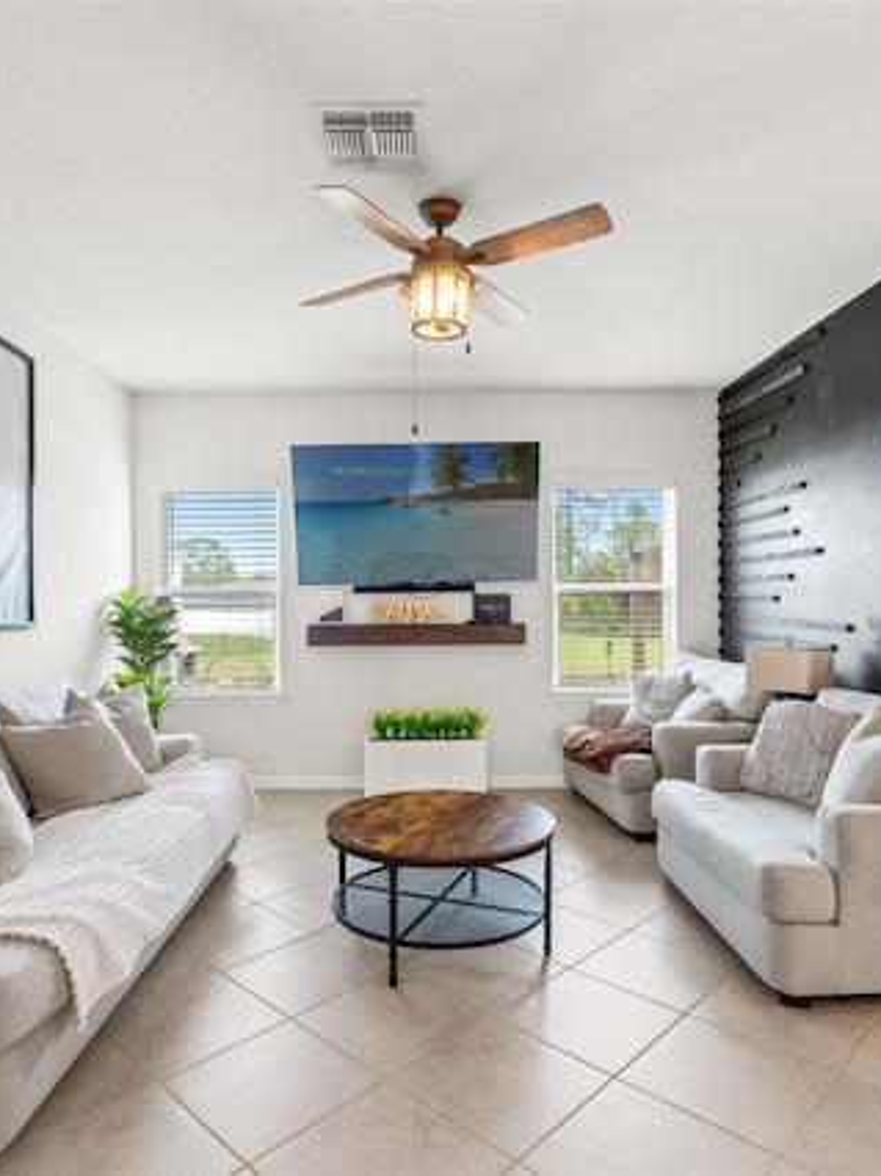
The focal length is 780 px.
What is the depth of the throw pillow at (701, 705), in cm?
441.0
